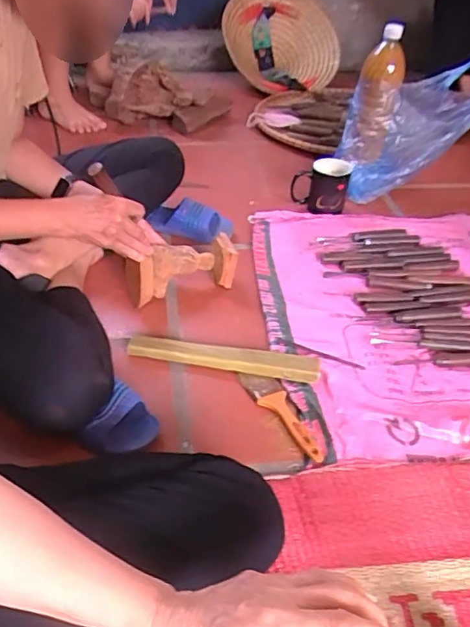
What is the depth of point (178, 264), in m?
0.850
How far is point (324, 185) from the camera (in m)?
1.046
